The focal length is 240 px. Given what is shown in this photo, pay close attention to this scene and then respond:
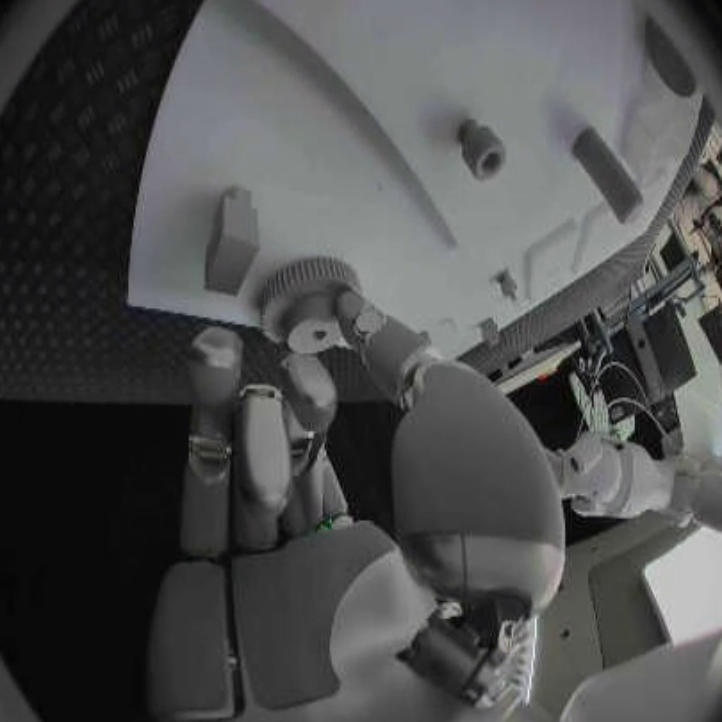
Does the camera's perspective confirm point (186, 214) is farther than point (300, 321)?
No

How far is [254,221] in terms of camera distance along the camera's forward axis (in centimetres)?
6.8

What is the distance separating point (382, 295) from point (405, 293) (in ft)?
0.064

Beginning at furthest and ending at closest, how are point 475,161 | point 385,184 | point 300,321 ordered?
point 300,321 → point 385,184 → point 475,161

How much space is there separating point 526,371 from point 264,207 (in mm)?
1493

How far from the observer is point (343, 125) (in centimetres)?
6.7

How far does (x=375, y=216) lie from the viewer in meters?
0.104

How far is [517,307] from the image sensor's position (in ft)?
0.885

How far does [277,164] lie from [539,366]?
4.920 feet

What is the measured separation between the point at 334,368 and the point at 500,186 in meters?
0.191

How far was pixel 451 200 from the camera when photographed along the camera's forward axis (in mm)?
93

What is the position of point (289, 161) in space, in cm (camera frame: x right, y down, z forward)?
(-2.4, -5.6, 7.1)

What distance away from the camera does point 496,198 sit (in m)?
0.098

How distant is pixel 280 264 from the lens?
0.110m

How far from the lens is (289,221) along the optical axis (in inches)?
3.63

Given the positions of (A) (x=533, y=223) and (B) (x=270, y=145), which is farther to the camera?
(A) (x=533, y=223)

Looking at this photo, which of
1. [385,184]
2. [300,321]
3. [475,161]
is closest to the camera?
[475,161]

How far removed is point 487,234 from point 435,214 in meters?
0.036

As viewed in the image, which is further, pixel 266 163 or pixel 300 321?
pixel 300 321

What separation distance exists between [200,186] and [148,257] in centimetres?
3.6

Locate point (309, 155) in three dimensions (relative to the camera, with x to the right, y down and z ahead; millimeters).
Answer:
(-17, -58, 72)

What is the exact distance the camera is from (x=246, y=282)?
110 millimetres

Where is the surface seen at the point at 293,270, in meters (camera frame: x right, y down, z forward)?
(-0.032, -0.036, 0.110)
